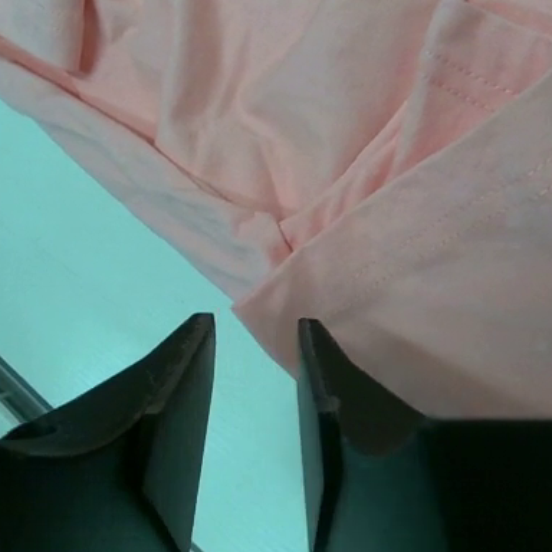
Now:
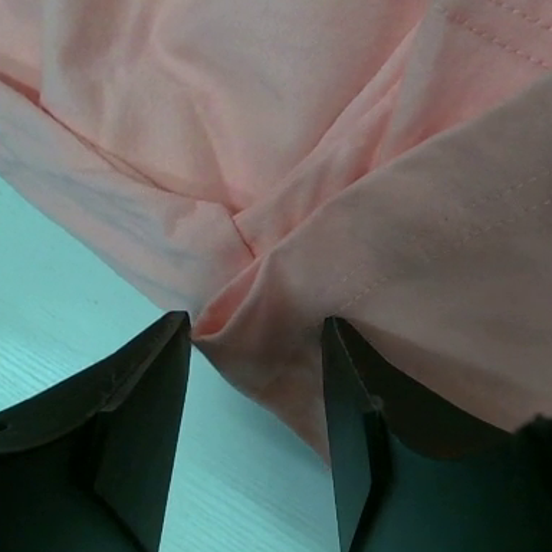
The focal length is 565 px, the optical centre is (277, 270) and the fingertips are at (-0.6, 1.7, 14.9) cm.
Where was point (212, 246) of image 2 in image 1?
[263, 243]
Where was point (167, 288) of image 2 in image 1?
[231, 275]
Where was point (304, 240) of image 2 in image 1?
[327, 241]
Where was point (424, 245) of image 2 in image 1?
[416, 246]
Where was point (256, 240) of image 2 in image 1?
[294, 239]
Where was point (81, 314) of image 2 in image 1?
[170, 310]
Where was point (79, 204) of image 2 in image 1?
[176, 221]
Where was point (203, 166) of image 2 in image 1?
[264, 190]
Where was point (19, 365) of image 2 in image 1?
[118, 356]
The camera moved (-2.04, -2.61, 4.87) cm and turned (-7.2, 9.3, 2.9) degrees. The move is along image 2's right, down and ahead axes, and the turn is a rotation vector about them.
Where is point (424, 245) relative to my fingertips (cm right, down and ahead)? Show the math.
In image 1: (416, 246)
Lens distortion: small
With the camera's turn undone = (416, 246) rotated by (7.2, -9.3, -2.9) degrees = (320, 171)
Disparity in x = 320 − 424 = -104 px
Pixels from centre = 320 − 277 = 43 px
Depth = (focal length × move right − pixels from centre × move ahead) ÷ disparity = (565 × (-2.04) − 43 × 4.87) ÷ (-104) = (-1152.6 − 209.41) ÷ (-104) = -1362.01 ÷ (-104) = 13.1 cm
Right of the camera = (x − centre x) × depth ÷ focal length = (424 − 277) × 13.1 ÷ 565 = 3.4 cm
Down from the camera = (y − centre y) × depth ÷ focal length = (245 − 270) × 13.1 ÷ 565 = -0.6 cm
Offset = (right, down, depth) − fingertips = (3.4, -0.6, 13.1) − (-0.6, 1.7, 14.9) = (4.0, -2.3, -1.8) cm
If I closed now, would that point be between the fingertips? no
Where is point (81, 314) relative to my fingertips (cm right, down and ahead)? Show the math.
In image 1: (170, 310)
Lens distortion: small
With the camera's turn undone = (170, 310) rotated by (7.2, -9.3, -2.9) degrees = (72, 247)
Disparity in y = 247 − 314 = -67 px
Pixels from centre = 247 − 270 = -23 px
Depth = (focal length × move down − pixels from centre × move ahead) ÷ disparity = (565 × (-2.61) − (-23) × 4.87) ÷ (-67) = (-1474.65 − (-112.01)) ÷ (-67) = -1362.64 ÷ (-67) = 20.3 cm
Right of the camera = (x − centre x) × depth ÷ focal length = (81 − 277) × 20.3 ÷ 565 = -7.0 cm
Down from the camera = (y − centre y) × depth ÷ focal length = (314 − 270) × 20.3 ÷ 565 = 1.6 cm
Offset = (right, down, depth) − fingertips = (-7.0, 1.6, 20.3) − (-0.6, 1.7, 14.9) = (-6.4, -0.1, 5.4) cm
If I closed now, would that point be between the fingertips? no
